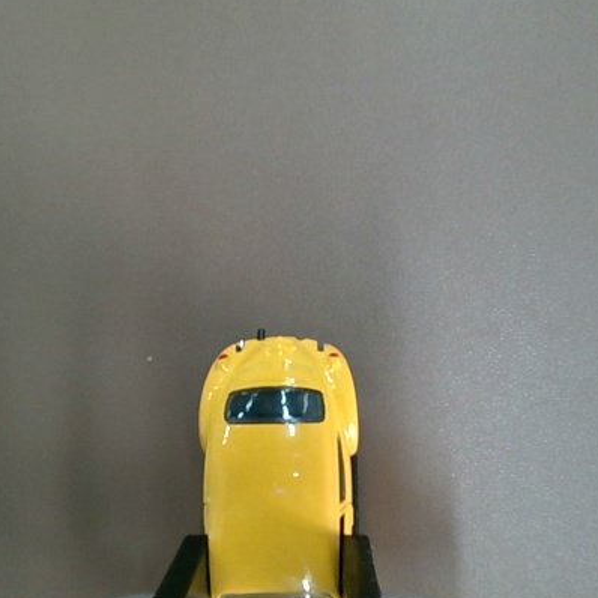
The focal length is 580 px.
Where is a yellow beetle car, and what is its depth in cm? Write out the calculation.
Location: (278, 401)
Endpoints: (205, 516), (353, 516)
Size in pixels = 353 - 205 = 148 px
Actual size ≈ 4.0 cm
Distance from the camera = focal length · actual size / size in pixels = 580 · 4.0 / 148 = 15.7 cm
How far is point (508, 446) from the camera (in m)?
0.178
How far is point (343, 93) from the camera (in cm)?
19.1
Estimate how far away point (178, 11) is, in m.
0.199
